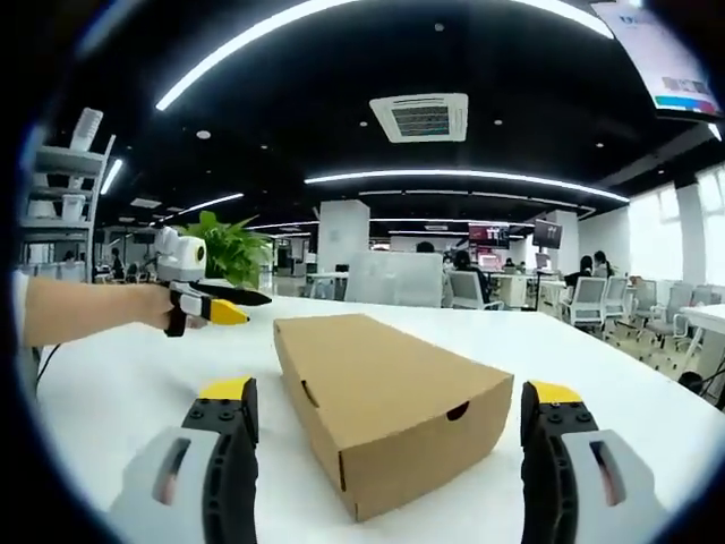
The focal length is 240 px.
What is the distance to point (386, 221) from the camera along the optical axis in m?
5.279

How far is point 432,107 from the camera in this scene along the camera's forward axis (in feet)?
6.151

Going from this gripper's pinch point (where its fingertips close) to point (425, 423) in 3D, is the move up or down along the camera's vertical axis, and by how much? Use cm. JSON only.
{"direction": "down", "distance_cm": 3.2}

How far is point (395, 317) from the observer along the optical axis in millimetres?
802

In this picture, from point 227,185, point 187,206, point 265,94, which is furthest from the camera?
point 187,206

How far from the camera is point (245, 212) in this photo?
503.2cm

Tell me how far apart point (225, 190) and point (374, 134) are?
3496 millimetres

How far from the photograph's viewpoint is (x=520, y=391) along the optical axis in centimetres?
28.8

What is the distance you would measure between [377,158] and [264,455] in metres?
3.816

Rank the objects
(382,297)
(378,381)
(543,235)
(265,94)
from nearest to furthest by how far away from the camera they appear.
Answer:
(378,381) → (382,297) → (265,94) → (543,235)

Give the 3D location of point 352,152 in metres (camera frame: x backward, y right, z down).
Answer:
(-3.224, -0.425, -1.848)

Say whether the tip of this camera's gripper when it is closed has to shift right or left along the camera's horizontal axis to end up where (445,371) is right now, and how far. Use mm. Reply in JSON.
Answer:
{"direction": "right", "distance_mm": 45}

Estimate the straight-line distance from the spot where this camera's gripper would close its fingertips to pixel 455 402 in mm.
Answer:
50

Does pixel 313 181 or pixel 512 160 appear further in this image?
pixel 313 181

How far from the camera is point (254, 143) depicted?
8.730 ft

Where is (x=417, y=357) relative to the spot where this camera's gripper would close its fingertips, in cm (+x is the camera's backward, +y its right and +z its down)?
(-9.5, 2.4, 2.5)

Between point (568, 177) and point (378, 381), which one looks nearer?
point (378, 381)

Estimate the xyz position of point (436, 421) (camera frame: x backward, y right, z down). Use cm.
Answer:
(-12.6, 3.4, 9.0)

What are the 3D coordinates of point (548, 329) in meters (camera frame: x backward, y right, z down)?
(-0.605, 0.528, 0.168)

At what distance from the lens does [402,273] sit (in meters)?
1.117

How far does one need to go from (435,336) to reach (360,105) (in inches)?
101.13

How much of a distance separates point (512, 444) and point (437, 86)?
259.8cm

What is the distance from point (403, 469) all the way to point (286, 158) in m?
3.986

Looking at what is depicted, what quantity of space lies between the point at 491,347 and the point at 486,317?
334mm

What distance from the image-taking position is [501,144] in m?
2.652

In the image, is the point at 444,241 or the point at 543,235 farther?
the point at 444,241

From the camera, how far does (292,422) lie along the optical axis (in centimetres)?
22.8
